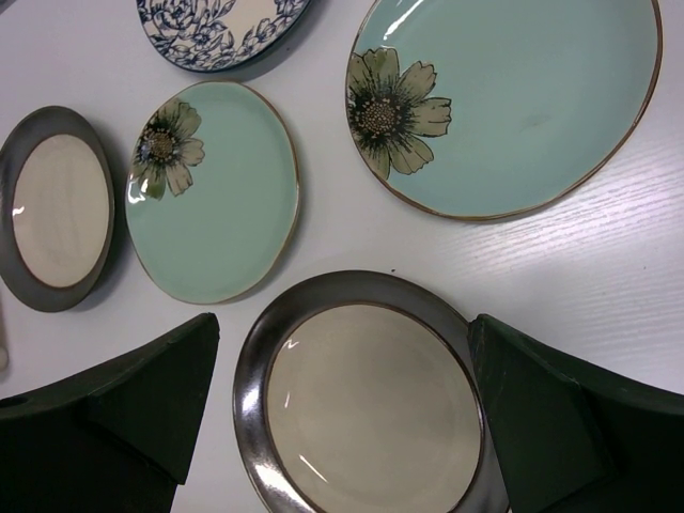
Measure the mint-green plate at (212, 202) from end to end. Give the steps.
Physical size ~ 19.7 cm
Edge pixels: (212, 81), (212, 302)
Size in the image = 302 - 81 = 221 px
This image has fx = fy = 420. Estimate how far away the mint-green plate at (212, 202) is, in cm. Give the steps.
Distance from the camera = focal length * physical size / size in the image = 420 * 19.7 / 221 = 37.4 cm
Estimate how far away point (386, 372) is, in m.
0.32
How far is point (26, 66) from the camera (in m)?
0.51
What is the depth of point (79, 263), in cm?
45.8
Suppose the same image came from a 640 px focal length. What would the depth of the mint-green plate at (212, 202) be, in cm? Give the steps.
Distance from the camera = focal length * physical size / size in the image = 640 * 19.7 / 221 = 57.0 cm
